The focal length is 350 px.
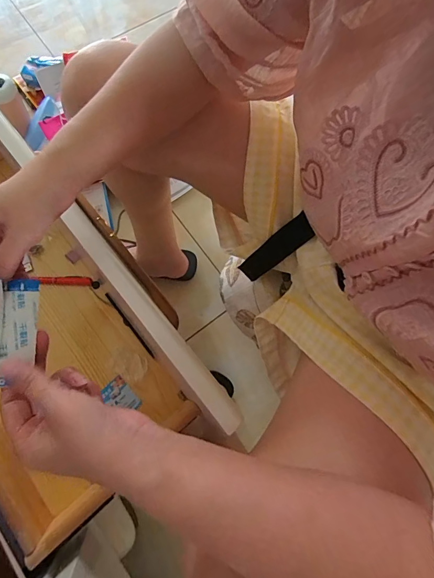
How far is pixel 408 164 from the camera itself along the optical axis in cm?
23.2

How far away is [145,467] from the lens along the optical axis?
0.768ft

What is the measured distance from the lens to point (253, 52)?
27.4cm

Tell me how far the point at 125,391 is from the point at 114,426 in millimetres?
273

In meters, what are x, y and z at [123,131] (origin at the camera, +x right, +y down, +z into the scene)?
(-0.086, -0.145, 0.290)

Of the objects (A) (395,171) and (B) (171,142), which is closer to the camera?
(A) (395,171)

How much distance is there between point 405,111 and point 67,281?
1.545ft

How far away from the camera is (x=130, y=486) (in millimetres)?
230

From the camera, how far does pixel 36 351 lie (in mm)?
275

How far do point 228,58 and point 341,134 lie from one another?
11.6 centimetres

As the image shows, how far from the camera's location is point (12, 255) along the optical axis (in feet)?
0.843

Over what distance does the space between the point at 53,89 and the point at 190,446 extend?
2.671 feet

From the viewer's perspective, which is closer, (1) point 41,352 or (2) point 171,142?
(1) point 41,352

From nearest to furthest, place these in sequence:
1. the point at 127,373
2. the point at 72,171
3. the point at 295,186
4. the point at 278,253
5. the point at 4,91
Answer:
the point at 72,171 → the point at 295,186 → the point at 278,253 → the point at 127,373 → the point at 4,91

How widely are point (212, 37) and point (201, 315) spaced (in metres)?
0.575

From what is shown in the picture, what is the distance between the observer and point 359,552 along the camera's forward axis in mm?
228

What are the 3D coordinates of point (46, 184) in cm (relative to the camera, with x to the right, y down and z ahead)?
(-14.2, -8.8, 26.1)

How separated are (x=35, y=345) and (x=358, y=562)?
0.823 ft

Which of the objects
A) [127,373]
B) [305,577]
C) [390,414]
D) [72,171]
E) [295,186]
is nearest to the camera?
[305,577]

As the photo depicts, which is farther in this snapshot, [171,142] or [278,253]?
[278,253]

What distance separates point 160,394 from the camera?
1.703 ft

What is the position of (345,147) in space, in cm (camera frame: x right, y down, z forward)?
(9.5, -11.1, 27.4)

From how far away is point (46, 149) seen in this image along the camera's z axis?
0.257 metres
